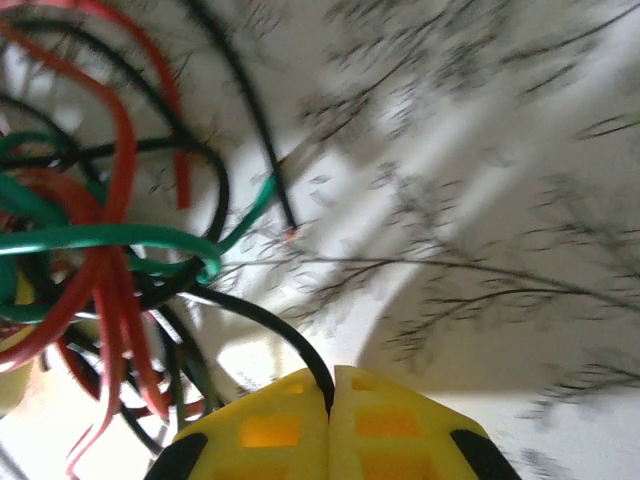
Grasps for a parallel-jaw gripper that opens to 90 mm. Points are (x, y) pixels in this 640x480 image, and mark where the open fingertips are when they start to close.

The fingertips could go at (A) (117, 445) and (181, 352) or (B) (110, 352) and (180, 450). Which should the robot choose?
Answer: B

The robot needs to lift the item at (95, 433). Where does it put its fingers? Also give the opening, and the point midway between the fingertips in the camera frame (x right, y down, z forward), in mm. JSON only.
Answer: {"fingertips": [[117, 370], [170, 440]], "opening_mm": 25, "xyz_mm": [-52, 48, 112]}

